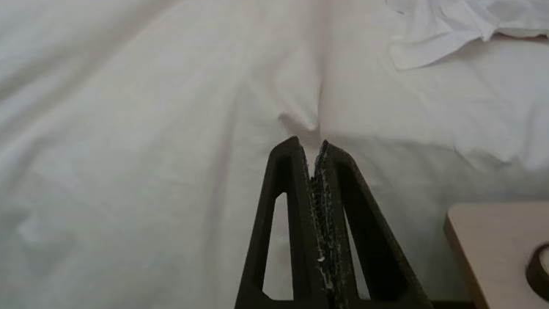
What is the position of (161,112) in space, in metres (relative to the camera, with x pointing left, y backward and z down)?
(0.092, -0.389, -0.033)

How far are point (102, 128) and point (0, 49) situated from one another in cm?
10.9

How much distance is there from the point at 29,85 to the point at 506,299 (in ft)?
1.35

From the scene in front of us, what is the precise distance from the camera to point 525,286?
35.5 centimetres

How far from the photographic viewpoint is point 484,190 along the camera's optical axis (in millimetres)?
461

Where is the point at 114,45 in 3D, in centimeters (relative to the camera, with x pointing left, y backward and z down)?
(14.0, -42.1, -9.4)

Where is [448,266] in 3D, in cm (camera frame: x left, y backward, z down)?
(-19.0, -51.1, 12.3)

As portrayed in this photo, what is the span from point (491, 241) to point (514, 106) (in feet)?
0.49

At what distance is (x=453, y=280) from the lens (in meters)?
0.53

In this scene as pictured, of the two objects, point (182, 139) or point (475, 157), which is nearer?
point (182, 139)

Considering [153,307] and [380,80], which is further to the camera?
[380,80]

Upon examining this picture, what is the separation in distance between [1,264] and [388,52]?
435 mm

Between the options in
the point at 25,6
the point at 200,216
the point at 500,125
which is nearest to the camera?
the point at 200,216

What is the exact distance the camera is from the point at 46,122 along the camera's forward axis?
391 mm

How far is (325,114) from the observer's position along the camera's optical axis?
458 millimetres

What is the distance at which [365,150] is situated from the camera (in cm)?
45.5

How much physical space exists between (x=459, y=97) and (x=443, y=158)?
0.07 metres

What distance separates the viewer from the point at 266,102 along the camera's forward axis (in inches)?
15.17

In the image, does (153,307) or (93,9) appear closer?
(153,307)

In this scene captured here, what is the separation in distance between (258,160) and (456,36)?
0.876 feet

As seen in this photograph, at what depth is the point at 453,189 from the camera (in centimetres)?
46.5

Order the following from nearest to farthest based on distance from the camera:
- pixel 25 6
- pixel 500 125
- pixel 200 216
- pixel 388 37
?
pixel 200 216 < pixel 25 6 < pixel 500 125 < pixel 388 37

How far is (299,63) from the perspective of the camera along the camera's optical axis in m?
0.41
